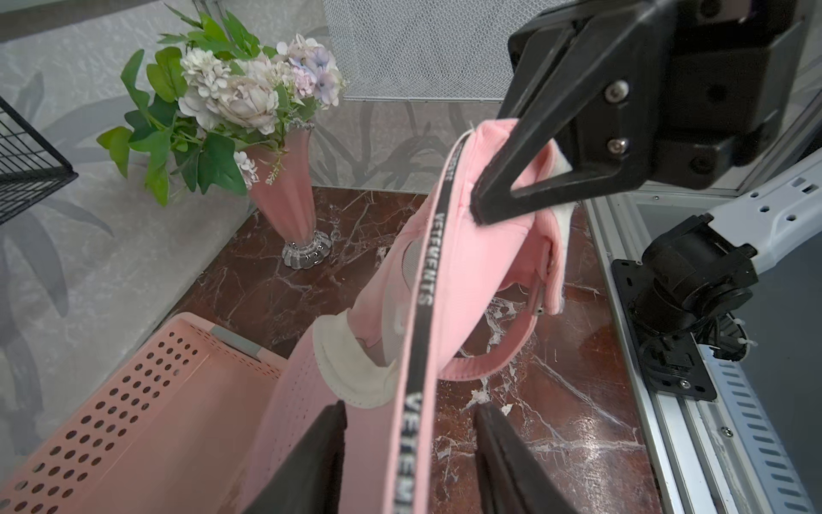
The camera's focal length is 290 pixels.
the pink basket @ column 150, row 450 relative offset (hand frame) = left: 31.6 cm / down: 26.9 cm / forward: 15.0 cm
